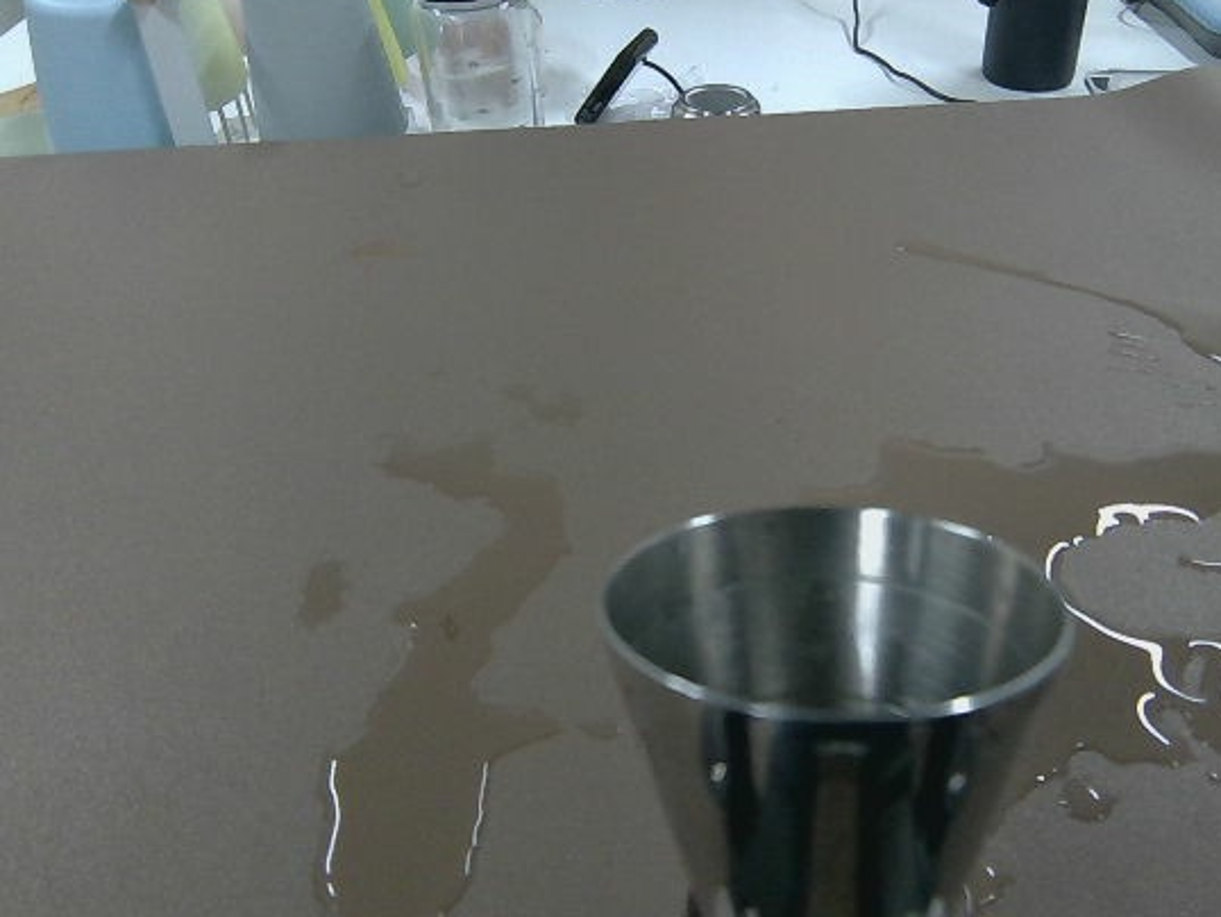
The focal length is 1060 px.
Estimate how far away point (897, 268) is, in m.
0.394
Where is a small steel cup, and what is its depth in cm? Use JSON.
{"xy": [834, 672], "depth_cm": 19.4}
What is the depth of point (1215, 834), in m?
0.215
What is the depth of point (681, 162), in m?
0.471
